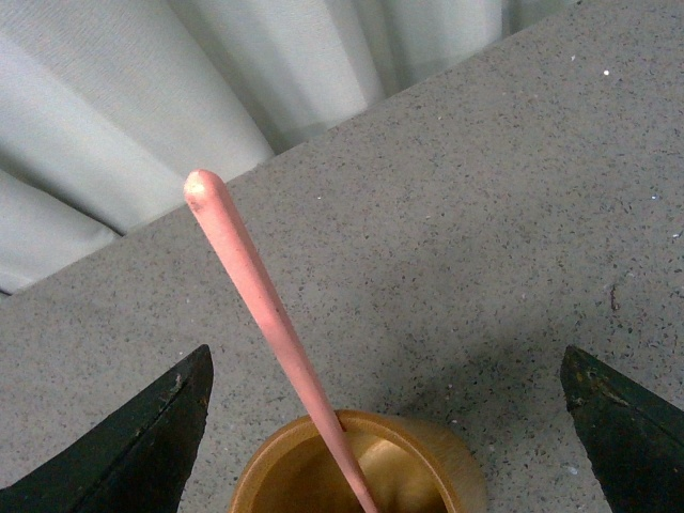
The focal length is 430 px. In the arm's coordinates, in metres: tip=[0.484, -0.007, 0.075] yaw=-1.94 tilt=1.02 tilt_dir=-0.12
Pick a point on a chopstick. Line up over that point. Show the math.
Chopstick: at (268, 310)
Spot straight below the gripper: (462, 422)
Offset right in the image: about -0.023 m
Offset up in the image: about 0.010 m
Image right, in the arm's axes = (cos(yaw), sin(yaw)) = (cos(-1.94), sin(-1.94)) = (-0.361, -0.933)
Image up, in the arm's axes = (-sin(yaw), cos(yaw)) = (0.933, -0.361)
Move = offset right * image right + offset up * image up = -0.023 * (-0.361, -0.933) + 0.010 * (0.933, -0.361) = (0.018, 0.018) m
Target = tip + move = (0.484, -0.007) + (0.018, 0.018) = (0.502, 0.011) m
Length of the move = sqrt(0.018^2 + 0.018^2) = 0.025 m
Lined up before the move (within 0.02 m)? 0.025 >= 0.02, so no
